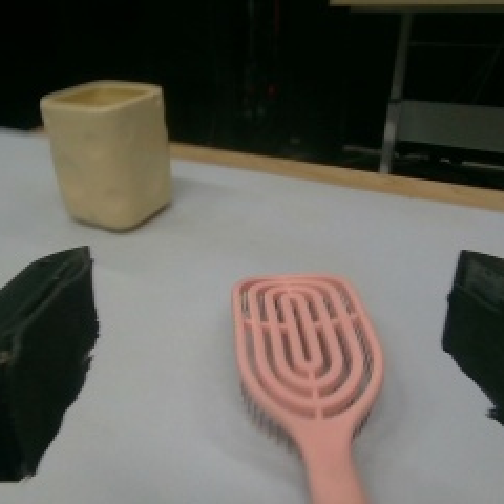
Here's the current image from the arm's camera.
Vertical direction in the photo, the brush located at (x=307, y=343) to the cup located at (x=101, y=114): up.
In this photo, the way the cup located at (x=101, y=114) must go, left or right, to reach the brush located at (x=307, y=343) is right.
